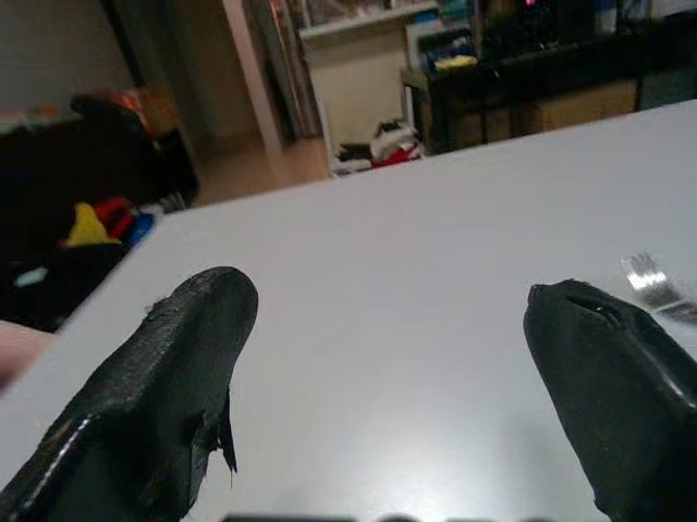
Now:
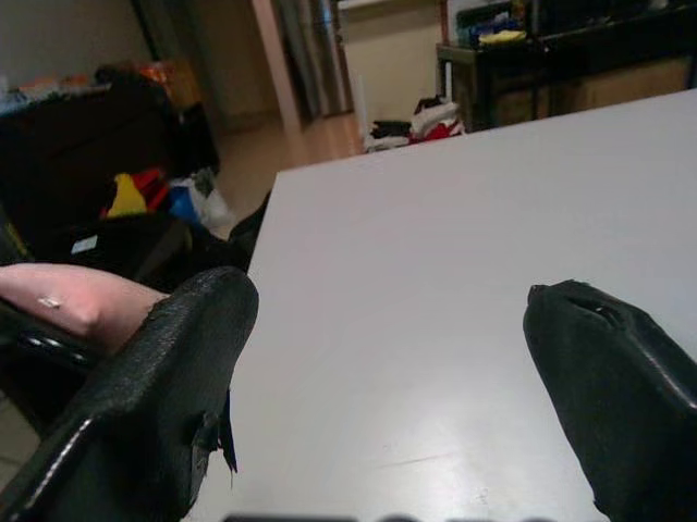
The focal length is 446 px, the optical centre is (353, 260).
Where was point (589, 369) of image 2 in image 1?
on the gripper
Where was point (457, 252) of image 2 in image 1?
[269, 312]
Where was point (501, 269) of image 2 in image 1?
[294, 332]
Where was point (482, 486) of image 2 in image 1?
out of view
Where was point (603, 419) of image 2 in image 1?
on the gripper
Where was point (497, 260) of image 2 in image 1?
[296, 322]
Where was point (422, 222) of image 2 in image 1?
[260, 275]
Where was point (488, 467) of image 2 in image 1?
out of view
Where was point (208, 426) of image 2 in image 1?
on the gripper
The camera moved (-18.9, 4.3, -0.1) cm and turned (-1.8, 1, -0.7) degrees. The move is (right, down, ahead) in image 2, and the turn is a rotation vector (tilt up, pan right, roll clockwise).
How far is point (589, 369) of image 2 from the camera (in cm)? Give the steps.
Match in image 1: it moves with the camera, so can't triangulate
Estimated depth ≈ 7.8 cm
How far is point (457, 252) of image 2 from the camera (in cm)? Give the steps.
Match in image 1: (269, 312)
Lens distortion: small
Corrected for the turn = (269, 312) rotated by (1.8, -1, 0.7) degrees = (261, 297)
Disparity in x = 261 - 457 = -196 px
Pixels from centre = 261 - 353 = -92 px
Depth = (focal length × move right - pixels from centre × move ahead) / disparity = (446 × (-18.9) - (-92) × (-0.1)) / (-196) = (-8429.4 - 9.2) / (-196) = -8438.6 / (-196) = 43.1 cm
